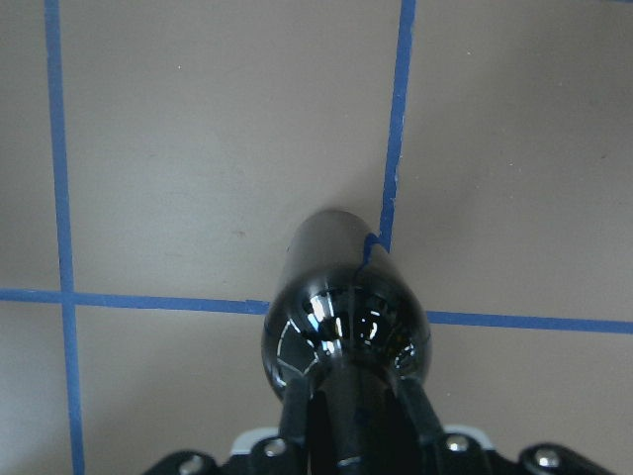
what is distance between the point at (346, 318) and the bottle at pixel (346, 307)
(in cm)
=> About 0.5 cm
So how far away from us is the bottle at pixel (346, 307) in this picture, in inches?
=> About 7.4 in
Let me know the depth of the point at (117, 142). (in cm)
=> About 32.9 cm
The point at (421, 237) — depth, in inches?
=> About 13.5 in
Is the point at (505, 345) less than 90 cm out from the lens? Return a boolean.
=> True
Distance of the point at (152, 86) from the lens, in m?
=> About 0.320 m
